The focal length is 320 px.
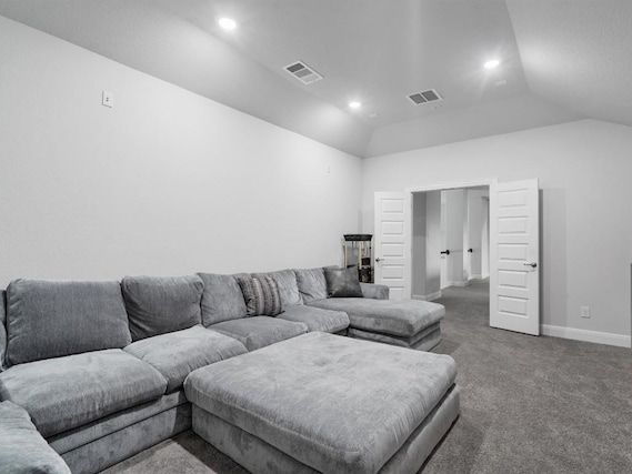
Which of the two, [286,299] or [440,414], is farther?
[286,299]

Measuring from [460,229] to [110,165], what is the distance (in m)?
8.54

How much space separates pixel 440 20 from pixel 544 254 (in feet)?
10.9

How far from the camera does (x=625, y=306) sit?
3685 mm

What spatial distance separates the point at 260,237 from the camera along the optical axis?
4.20m

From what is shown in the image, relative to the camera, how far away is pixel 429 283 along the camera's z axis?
651cm

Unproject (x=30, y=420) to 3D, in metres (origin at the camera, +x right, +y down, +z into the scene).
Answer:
(-1.25, 0.80, 1.47)

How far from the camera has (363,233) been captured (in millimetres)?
6043

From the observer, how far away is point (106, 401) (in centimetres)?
174

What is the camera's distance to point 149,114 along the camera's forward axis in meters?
3.15

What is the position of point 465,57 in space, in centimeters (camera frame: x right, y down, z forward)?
(149, -179, 313)

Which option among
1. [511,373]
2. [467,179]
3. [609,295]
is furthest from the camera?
[467,179]

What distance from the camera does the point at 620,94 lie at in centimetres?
290

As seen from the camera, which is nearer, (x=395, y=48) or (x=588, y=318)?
(x=395, y=48)

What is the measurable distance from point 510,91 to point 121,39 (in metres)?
4.19

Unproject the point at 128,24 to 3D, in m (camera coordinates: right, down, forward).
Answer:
(-1.51, -1.72, 2.67)

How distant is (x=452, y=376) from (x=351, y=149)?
4.40m

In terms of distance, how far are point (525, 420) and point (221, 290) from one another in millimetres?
2732

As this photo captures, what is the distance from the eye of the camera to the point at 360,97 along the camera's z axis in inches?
165

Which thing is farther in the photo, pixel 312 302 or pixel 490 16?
pixel 312 302

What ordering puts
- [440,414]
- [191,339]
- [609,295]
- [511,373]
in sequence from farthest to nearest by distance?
1. [609,295]
2. [511,373]
3. [191,339]
4. [440,414]

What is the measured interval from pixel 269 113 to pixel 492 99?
2924 millimetres

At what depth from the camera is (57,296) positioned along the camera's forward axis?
7.46 ft
